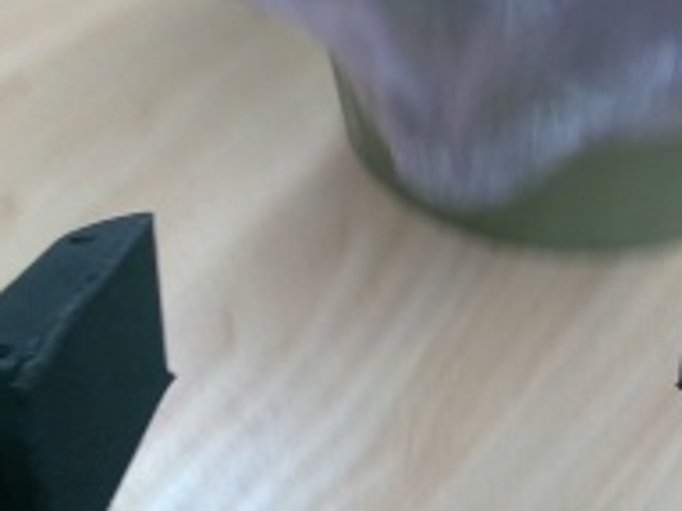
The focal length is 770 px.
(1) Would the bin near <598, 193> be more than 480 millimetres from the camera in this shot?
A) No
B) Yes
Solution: A)
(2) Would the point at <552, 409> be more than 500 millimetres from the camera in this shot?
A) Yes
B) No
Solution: B)
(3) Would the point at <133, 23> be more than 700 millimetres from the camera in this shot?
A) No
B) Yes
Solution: A)
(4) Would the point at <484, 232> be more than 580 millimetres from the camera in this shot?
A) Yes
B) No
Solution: B)
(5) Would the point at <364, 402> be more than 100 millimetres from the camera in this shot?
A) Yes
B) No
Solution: A)
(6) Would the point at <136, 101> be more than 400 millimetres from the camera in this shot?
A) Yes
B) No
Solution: B)
